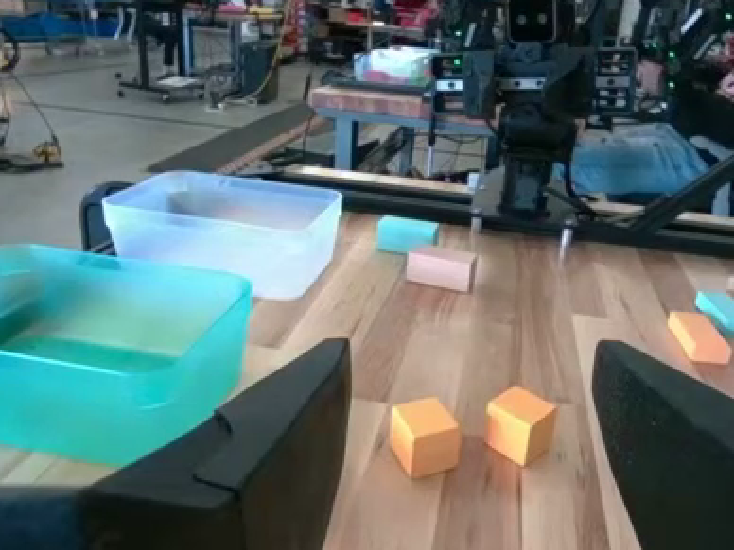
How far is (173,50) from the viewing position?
190.95 inches

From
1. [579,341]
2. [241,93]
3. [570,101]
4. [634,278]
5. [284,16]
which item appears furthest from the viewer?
[241,93]

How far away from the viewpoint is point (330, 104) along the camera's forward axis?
167.9 centimetres

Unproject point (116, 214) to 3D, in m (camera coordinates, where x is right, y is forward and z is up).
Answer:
(-0.212, 0.543, 0.052)

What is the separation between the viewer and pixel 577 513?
32.3 cm

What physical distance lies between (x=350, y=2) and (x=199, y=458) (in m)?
4.88

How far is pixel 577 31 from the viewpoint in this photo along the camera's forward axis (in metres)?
0.54

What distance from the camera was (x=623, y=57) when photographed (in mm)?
530

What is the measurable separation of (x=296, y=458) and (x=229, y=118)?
15.812 ft

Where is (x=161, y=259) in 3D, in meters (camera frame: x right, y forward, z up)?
(-0.176, 0.551, 0.013)

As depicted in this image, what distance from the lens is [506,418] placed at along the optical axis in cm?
35.3

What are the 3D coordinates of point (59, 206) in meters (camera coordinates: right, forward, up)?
(-1.535, 3.228, 0.344)

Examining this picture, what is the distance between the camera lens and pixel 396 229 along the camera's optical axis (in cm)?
64.2

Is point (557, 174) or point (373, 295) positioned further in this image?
point (557, 174)

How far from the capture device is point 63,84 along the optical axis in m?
5.10

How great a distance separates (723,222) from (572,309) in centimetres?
34.8

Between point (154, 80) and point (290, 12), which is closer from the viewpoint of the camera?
point (290, 12)

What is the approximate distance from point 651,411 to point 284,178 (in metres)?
0.75

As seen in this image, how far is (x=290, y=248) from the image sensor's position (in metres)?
0.51

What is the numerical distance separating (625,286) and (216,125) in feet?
13.96

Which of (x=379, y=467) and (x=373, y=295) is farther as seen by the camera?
(x=373, y=295)

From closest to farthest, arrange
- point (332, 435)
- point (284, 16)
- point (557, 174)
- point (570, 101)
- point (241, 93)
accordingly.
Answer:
point (332, 435), point (570, 101), point (557, 174), point (284, 16), point (241, 93)

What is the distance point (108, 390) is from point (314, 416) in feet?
0.87
